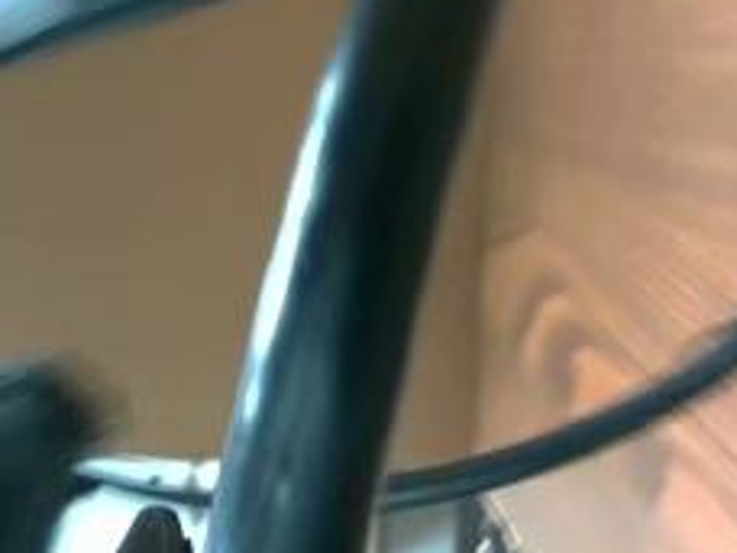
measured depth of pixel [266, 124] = 82.0 cm.
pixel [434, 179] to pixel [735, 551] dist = 47.9 cm.
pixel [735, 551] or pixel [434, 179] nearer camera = Pixel [434, 179].
